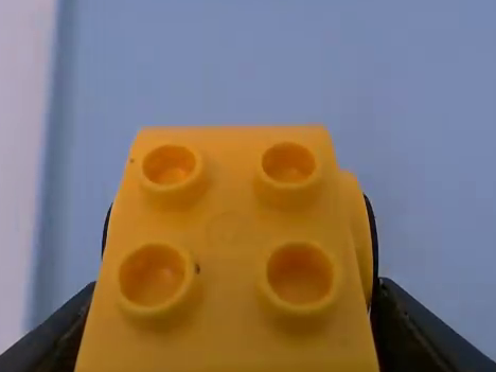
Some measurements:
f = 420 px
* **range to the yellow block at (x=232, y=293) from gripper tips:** 0.033 metres
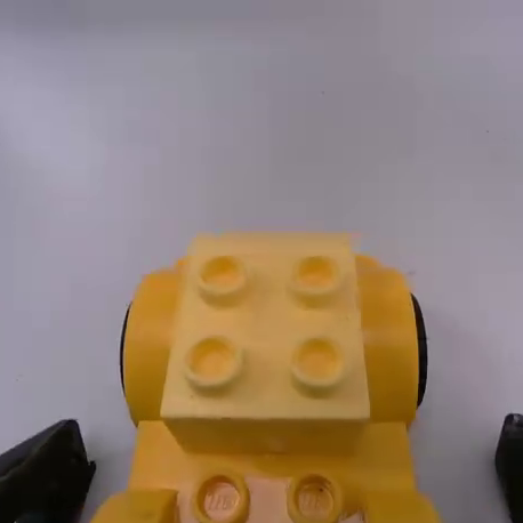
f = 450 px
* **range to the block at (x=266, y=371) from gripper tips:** 0.032 metres
